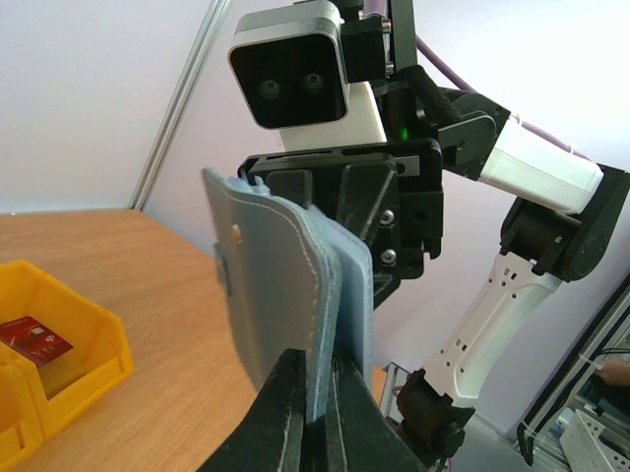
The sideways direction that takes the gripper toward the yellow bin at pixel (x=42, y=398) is left.
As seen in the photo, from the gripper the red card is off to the left.
